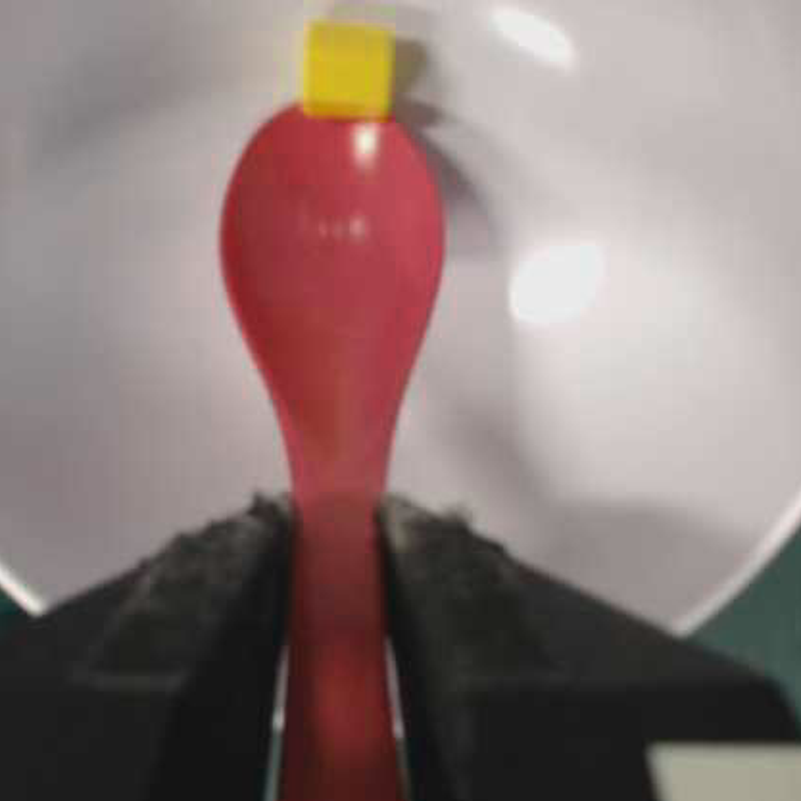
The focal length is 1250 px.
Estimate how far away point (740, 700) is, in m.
0.083
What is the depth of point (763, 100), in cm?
19.4
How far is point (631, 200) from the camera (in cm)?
22.0
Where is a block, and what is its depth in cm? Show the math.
Position in the image: (346, 70)
Opposite edges: (302, 67), (393, 75)
Size in pixels = sqrt((393 - 302)^2 + (75 - 67)^2) = 91 px
Physical size ≈ 1.4 cm
Distance from the camera = focal length * physical size / size in pixels = 1250 * 1.4 / 91 = 19.2 cm
